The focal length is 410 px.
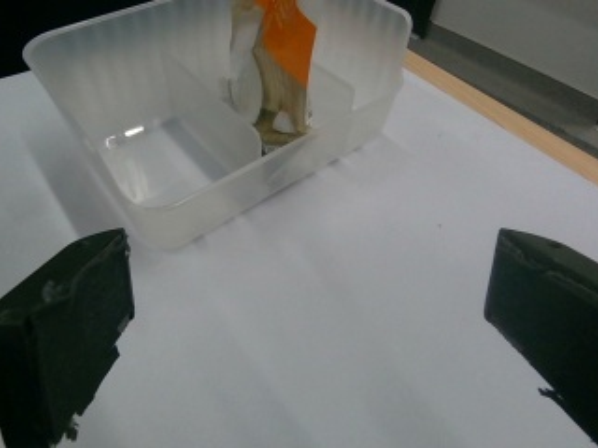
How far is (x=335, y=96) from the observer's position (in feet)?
0.959

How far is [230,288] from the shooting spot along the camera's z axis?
0.802ft

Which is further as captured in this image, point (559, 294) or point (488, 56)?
point (488, 56)

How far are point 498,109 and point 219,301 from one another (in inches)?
13.38

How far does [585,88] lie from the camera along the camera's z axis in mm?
1442

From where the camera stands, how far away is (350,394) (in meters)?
0.211

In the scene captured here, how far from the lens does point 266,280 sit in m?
0.249

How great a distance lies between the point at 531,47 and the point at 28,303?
5.928 feet

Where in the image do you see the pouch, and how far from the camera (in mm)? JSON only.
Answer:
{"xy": [275, 56], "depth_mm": 228}

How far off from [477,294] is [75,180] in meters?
0.287

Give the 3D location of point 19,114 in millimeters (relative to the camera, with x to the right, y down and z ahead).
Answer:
(-242, -95, 335)

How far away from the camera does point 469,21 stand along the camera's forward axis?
63.83 inches

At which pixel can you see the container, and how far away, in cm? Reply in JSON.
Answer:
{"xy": [225, 120], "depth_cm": 26.7}

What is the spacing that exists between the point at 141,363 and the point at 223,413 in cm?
5.2

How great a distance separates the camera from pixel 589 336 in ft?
0.223

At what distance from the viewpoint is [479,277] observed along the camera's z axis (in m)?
0.263

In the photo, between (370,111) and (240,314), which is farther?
(370,111)

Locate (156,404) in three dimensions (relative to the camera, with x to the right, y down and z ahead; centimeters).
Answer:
(-7.3, 9.1, 20.1)

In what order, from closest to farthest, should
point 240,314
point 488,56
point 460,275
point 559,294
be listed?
point 559,294
point 240,314
point 460,275
point 488,56
